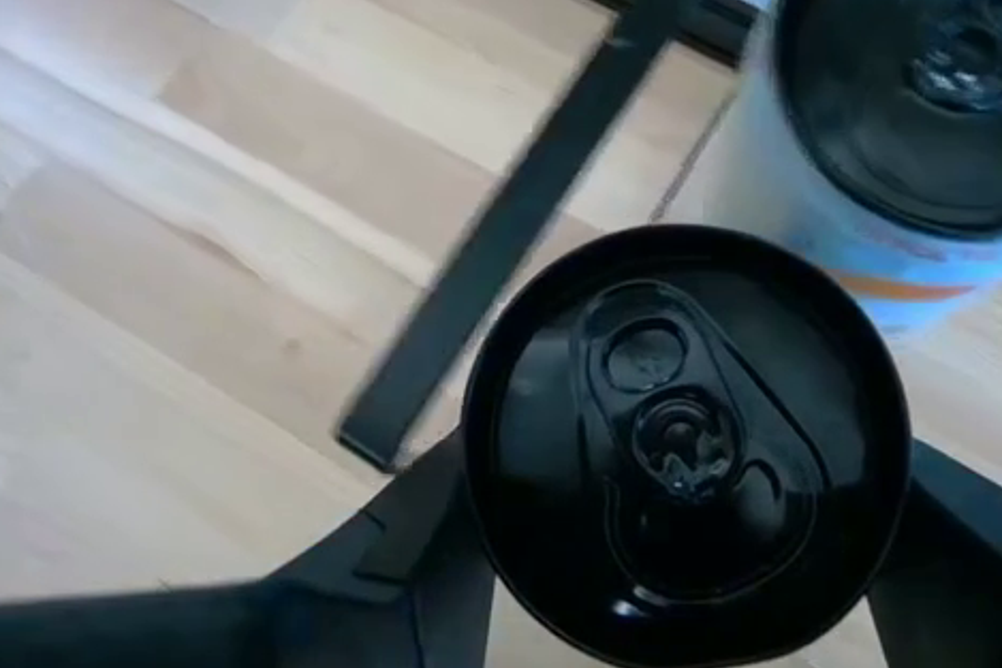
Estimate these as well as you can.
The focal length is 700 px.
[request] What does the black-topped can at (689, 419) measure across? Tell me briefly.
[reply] In reality, the black-topped can at (689, 419) is 2.1 inches wide.
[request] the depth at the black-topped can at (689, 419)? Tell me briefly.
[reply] In this image, the depth of the black-topped can at (689, 419) is roughly 3.3 inches.
